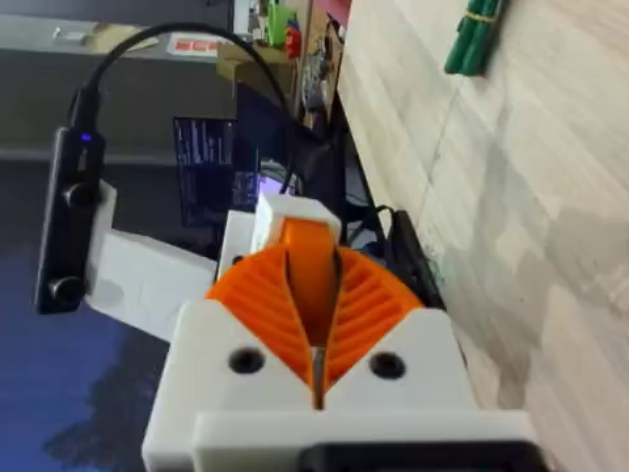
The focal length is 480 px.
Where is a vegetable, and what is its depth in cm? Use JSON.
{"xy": [473, 32], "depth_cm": 35.4}
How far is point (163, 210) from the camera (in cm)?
273.0
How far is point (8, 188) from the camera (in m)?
2.505
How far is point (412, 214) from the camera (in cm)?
50.6
